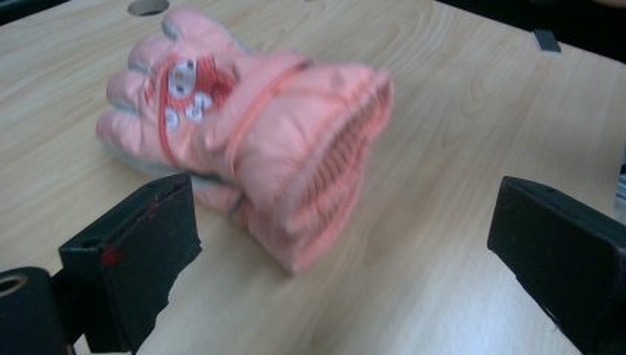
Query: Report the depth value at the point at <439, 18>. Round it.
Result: 40 cm
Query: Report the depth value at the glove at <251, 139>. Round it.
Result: 15 cm
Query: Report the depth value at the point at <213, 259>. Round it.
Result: 20 cm
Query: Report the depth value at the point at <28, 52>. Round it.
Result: 33 cm
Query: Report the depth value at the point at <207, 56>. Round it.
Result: 18 cm
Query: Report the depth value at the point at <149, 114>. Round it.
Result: 19 cm
